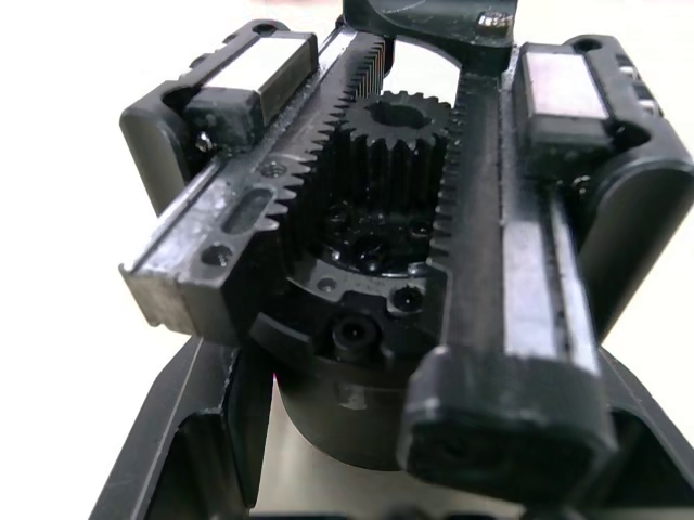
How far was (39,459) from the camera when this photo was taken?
0.282 ft

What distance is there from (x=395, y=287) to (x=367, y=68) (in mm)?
41

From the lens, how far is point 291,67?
0.221 feet

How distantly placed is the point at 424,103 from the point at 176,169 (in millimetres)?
43

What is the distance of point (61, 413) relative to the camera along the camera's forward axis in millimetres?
93

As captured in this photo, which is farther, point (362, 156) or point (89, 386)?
point (89, 386)

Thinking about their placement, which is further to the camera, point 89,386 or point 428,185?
point 89,386

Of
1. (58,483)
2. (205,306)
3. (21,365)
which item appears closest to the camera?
(205,306)

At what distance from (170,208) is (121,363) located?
0.06 meters

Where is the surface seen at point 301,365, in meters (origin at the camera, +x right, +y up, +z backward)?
(-0.006, -0.016, -0.062)

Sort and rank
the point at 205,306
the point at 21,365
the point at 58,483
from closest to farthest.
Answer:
the point at 205,306, the point at 58,483, the point at 21,365

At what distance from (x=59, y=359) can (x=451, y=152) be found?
105mm

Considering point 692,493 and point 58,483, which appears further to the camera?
point 58,483

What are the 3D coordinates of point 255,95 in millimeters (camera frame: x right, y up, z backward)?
(-13, 23, -61)

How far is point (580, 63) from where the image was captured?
0.216ft

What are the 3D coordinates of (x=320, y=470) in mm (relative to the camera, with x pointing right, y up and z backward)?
(-5, -43, -86)

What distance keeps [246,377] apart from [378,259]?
29 millimetres

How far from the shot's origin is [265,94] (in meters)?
0.06

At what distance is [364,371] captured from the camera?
0.192 feet

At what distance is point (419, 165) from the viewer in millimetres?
69

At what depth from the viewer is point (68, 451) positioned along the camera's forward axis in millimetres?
86

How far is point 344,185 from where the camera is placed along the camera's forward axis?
0.242 feet

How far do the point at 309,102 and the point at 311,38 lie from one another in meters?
0.01
